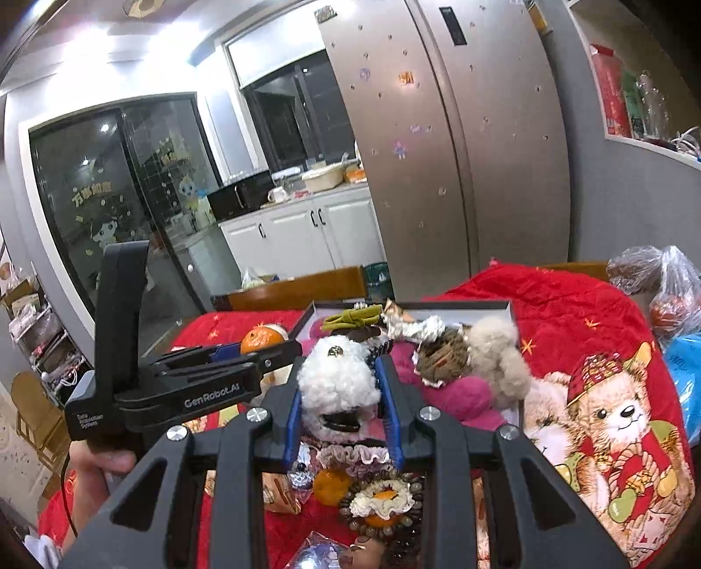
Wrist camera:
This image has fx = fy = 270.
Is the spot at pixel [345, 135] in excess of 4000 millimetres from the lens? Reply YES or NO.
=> NO
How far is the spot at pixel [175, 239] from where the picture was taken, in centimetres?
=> 174.6 centimetres
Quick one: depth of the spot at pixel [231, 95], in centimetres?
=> 166.7 centimetres
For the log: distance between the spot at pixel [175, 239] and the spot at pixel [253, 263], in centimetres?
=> 67.9 centimetres
